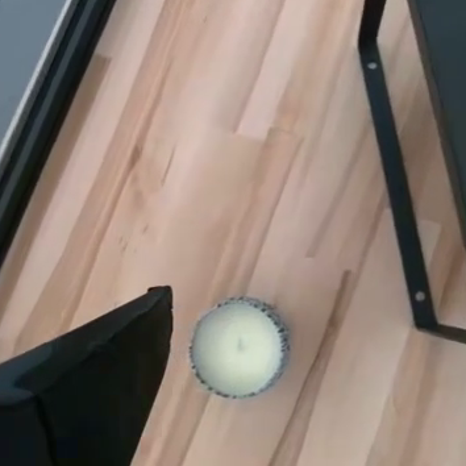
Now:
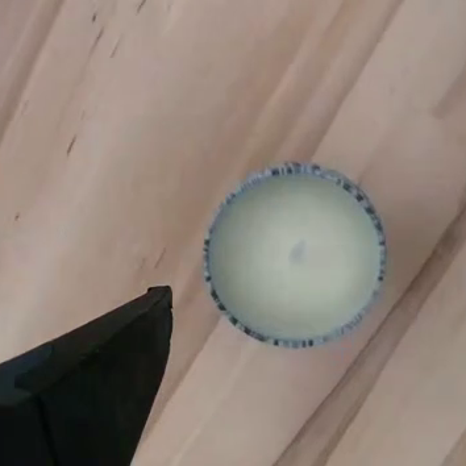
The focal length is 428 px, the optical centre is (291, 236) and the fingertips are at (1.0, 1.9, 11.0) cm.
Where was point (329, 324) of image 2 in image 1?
[262, 381]
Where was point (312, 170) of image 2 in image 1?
[241, 301]
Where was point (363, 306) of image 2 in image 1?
[277, 367]
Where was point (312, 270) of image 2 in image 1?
[248, 352]
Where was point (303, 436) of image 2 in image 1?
[274, 462]
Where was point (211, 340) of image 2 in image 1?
[207, 409]
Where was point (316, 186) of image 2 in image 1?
[243, 307]
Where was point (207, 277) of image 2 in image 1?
[193, 366]
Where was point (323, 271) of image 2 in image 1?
[253, 352]
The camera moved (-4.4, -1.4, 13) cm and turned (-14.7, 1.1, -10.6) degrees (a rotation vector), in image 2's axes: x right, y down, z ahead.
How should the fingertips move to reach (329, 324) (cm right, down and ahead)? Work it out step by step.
Match in image 1: (262, 381)
Lens distortion: small
Corrected for the turn = (262, 381) rotated by (14.7, -1.1, 10.6) degrees = (240, 259)
Shift in x = 240 - 329 = -89 px
Pixels from centre = 240 - 291 = -51 px
Depth = (focal length * move right - pixels from centre * move ahead) / shift = (428 * (-4.4) - (-51) * 13) / (-89) = (-1883.2 - (-663)) / (-89) = -1220.2 / (-89) = 13.7 cm
Right of the camera = (x - centre x) * depth / focal length = (329 - 291) * 13.7 / 428 = 1.2 cm
Down from the camera = (y - centre y) * depth / focal length = (324 - 236) * 13.7 / 428 = 2.8 cm
From the fingertips = (right, down, depth) - fingertips = (1.2, 2.8, 13.7) - (1.0, 1.9, 11.0) = (0.2, 0.9, 2.7) cm
Between the fingers? no
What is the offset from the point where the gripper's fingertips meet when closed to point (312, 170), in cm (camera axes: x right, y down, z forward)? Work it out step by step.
Match in image 1: (241, 301)
Lens distortion: small
Corrected for the turn = (241, 301) rotated by (14.7, -1.1, 10.6) degrees = (232, 180)
Shift in x = 232 - 312 = -80 px
Pixels from centre = 232 - 291 = -59 px
Depth = (focal length * move right - pixels from centre * move ahead) / shift = (428 * (-4.4) - (-59) * 13) / (-80) = (-1883.2 - (-767)) / (-80) = -1116.2 / (-80) = 14.0 cm
Right of the camera = (x - centre x) * depth / focal length = (312 - 291) * 14.0 / 428 = 0.7 cm
Down from the camera = (y - centre y) * depth / focal length = (170 - 236) * 14.0 / 428 = -2.2 cm
From the fingertips = (right, down, depth) - fingertips = (0.7, -2.2, 14.0) - (1.0, 1.9, 11.0) = (-0.3, -4.1, 3.0) cm
Between the fingers? no
